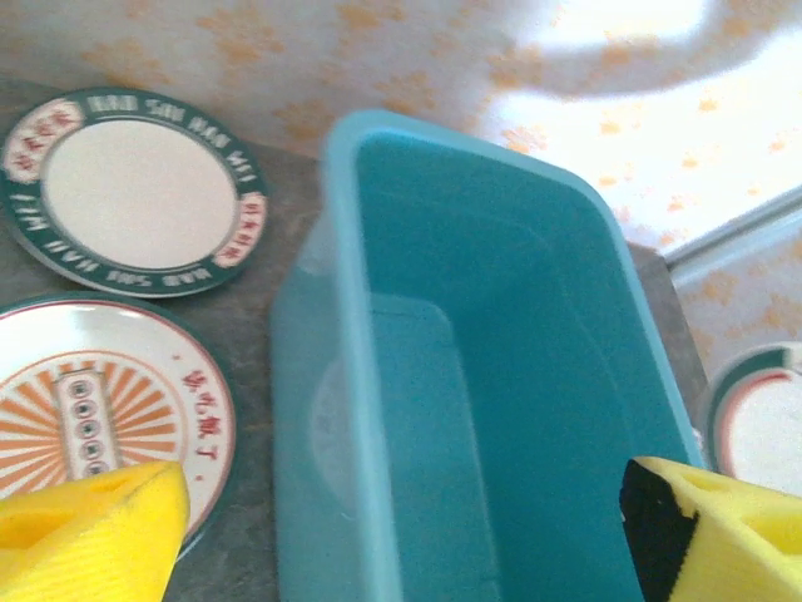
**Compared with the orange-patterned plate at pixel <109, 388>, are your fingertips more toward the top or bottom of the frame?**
bottom

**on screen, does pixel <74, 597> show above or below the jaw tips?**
below

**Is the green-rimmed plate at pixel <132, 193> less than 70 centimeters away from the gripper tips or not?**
yes

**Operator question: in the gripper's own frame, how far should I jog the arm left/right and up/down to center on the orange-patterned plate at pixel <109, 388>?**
left: 18.5 centimeters, then down: 11.2 centimeters

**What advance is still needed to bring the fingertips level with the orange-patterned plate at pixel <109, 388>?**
approximately 18.3 centimeters

